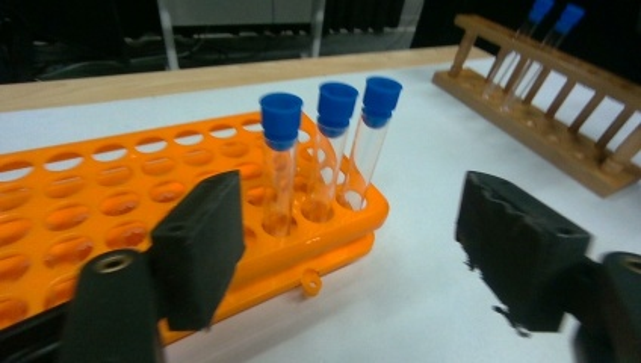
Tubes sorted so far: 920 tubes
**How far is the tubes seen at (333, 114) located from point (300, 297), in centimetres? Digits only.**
11.2

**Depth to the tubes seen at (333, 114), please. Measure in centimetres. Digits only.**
13.4

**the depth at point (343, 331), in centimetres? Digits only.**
18.0

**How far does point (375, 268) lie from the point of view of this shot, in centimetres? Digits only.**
21.3

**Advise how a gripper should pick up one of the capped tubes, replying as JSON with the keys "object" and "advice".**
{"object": "capped tube", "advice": "Grip it gently near the top, lift it straight up until it clears the rack, and keep it upright without squeezing hard."}

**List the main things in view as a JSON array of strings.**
["orange plastic rack", "clear tubes with blue caps", "brown rack", "white work surface", "black gripper fingers"]

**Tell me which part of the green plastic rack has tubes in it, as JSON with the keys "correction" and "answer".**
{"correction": "The plastic rack is orange, not green.", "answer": "The tubes are at the end of the rack nearest the middle of the photo."}

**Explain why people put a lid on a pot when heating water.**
A lid traps heat and steam, so the water boils sooner and uses less energy.

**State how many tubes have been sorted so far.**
So far, 920 tubes have been sorted.

